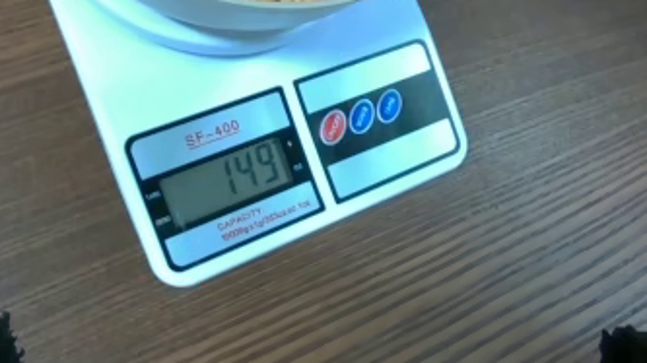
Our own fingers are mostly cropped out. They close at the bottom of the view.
fingertips → the white kitchen scale located at (271, 127) = 172 mm.
end effector tip to the display located at (214, 185) distance = 163 mm.
